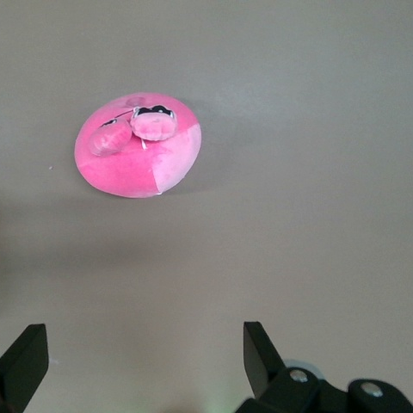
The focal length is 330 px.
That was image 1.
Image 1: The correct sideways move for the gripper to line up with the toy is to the left.
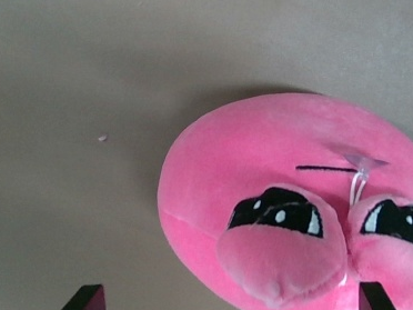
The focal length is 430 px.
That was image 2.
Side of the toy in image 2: right.
